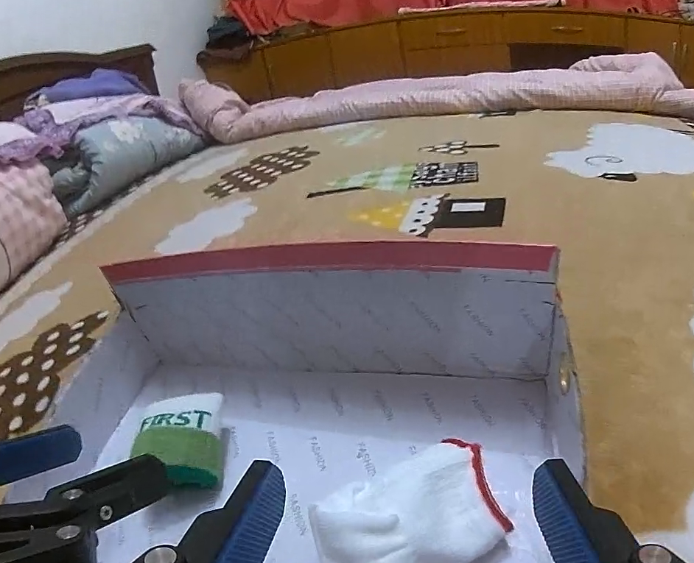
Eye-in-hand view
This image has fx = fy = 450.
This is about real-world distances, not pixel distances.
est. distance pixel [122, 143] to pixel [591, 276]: 1144 mm.
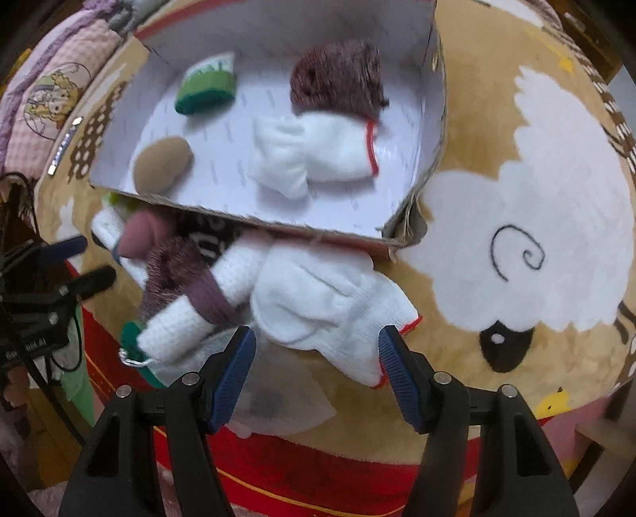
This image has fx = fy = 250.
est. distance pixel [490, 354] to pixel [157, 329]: 208 mm.
